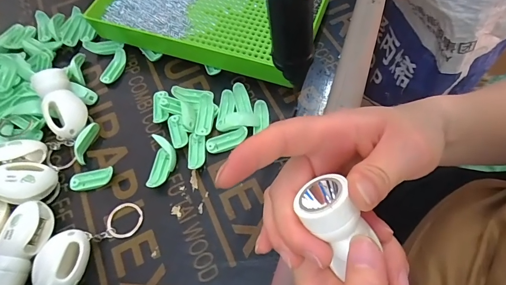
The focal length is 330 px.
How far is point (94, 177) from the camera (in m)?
0.30
